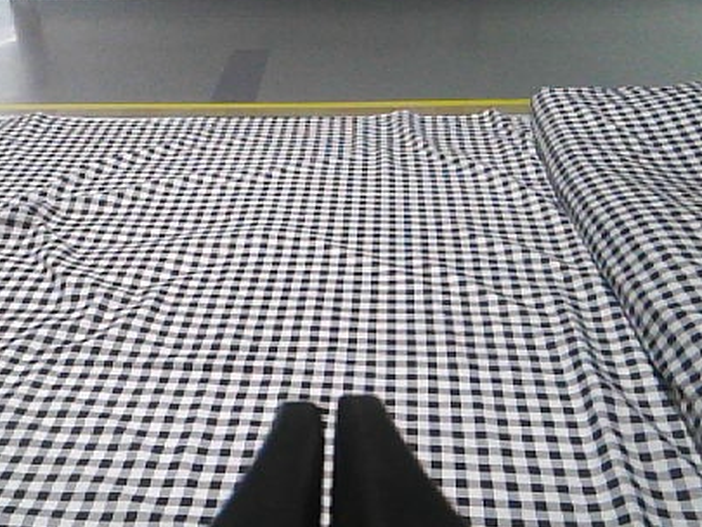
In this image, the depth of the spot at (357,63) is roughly 351 cm.
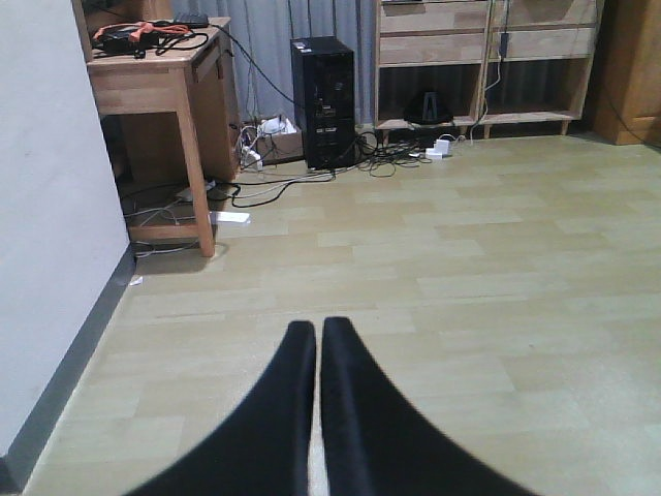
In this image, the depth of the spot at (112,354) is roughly 146 cm.
